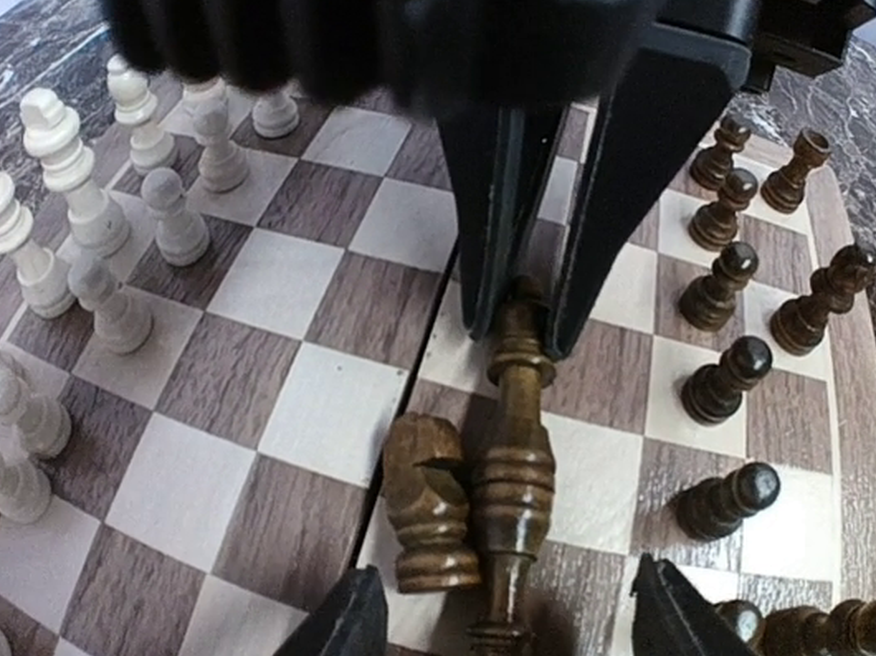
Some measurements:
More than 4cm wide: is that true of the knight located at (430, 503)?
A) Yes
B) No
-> B)
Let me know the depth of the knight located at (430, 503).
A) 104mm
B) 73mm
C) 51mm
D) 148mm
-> A)
